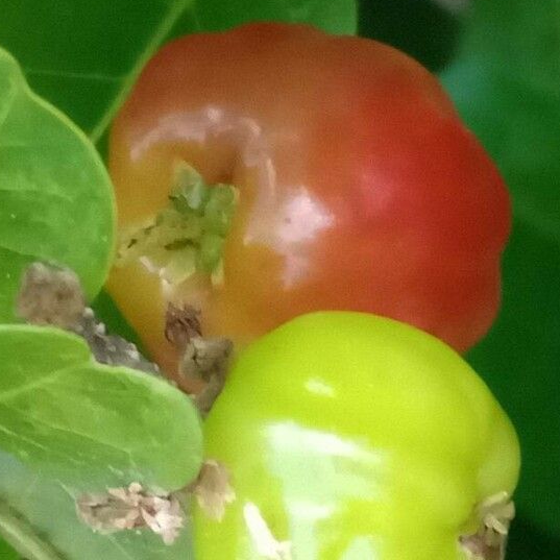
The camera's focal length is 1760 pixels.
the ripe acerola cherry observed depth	89 mm
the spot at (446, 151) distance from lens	92 mm
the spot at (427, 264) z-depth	92 mm
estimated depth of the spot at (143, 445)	80 mm
